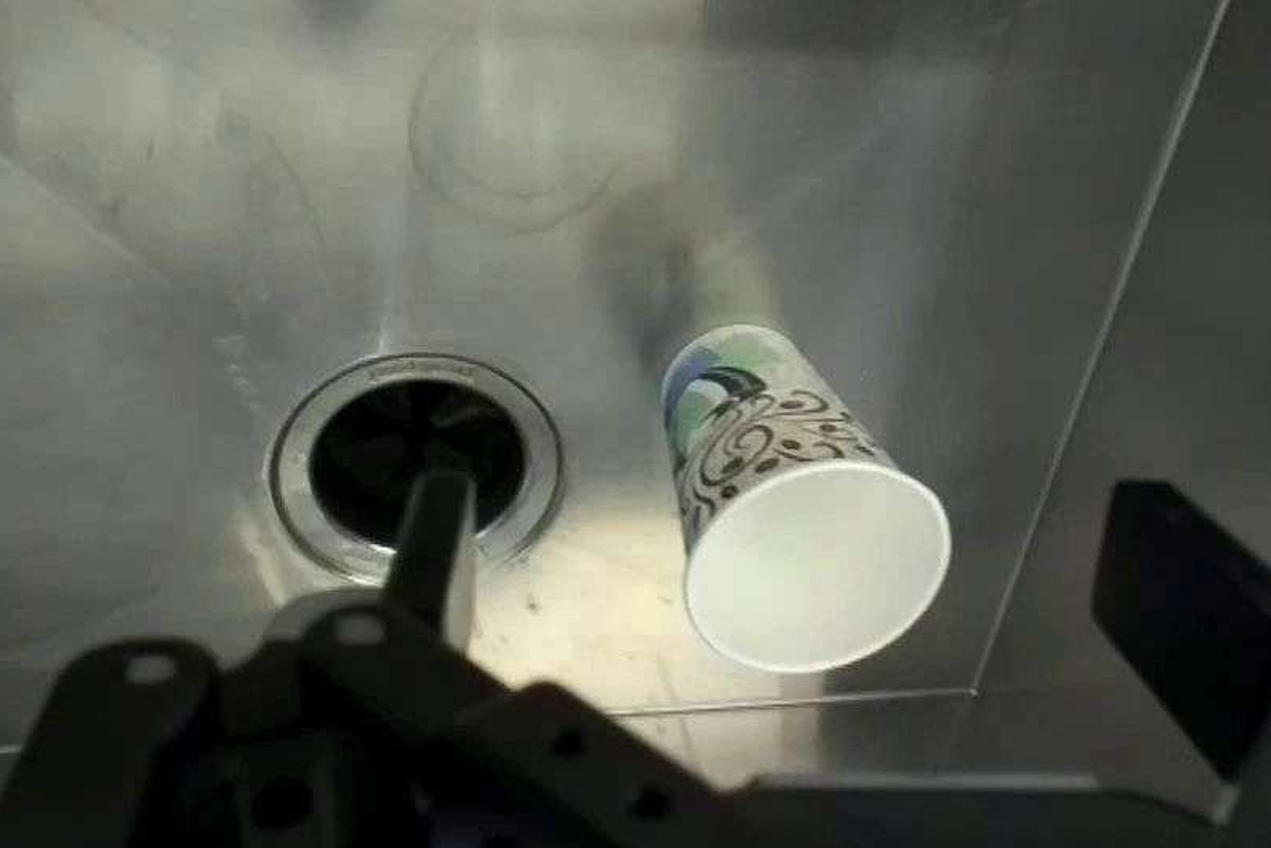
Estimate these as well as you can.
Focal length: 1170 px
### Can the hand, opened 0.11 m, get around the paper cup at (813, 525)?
yep

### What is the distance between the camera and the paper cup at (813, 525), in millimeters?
373 mm

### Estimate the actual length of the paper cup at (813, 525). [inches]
4.8 in

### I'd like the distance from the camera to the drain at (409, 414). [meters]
0.497 m

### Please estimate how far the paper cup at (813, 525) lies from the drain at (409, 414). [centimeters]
19.4 cm

